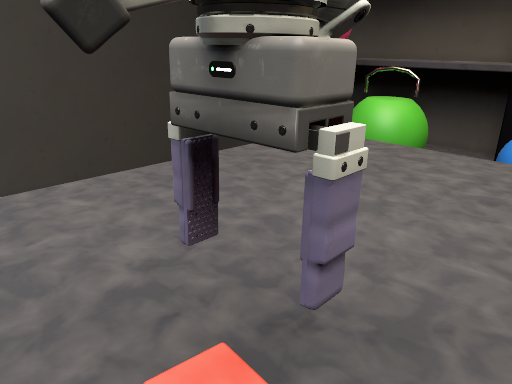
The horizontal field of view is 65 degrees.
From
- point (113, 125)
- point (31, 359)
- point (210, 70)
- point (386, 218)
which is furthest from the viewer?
point (113, 125)

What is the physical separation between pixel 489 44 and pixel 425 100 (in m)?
0.440

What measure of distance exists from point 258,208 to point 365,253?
0.608 ft

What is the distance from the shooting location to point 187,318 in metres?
0.355

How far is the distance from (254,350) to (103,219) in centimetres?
32.6

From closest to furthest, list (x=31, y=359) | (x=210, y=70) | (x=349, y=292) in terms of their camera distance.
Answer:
(x=210, y=70), (x=31, y=359), (x=349, y=292)

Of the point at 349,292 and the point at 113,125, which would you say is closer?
the point at 349,292

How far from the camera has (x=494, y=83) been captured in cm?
221.3

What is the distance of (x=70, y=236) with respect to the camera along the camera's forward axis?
502 mm

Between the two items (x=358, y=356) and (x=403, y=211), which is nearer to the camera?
(x=358, y=356)

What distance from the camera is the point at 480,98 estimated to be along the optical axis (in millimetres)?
2277

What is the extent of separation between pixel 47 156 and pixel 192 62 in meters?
3.109

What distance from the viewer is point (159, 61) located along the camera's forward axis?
341.8 cm

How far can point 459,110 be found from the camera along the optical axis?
7.763 ft

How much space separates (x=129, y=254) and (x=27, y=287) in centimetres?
10.6

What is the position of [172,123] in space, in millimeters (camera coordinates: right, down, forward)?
(-50, -41, 240)

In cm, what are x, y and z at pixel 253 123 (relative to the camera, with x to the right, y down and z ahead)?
(-0.1, -3.3, 19.5)

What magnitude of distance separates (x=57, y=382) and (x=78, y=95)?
121.09 inches

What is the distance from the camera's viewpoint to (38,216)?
559 millimetres

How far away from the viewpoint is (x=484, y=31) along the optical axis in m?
2.189

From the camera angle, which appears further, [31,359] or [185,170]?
[31,359]

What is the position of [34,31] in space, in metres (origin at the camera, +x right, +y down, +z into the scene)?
(-1.475, -1.069, 2.683)

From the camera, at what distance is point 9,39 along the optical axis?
2591 millimetres
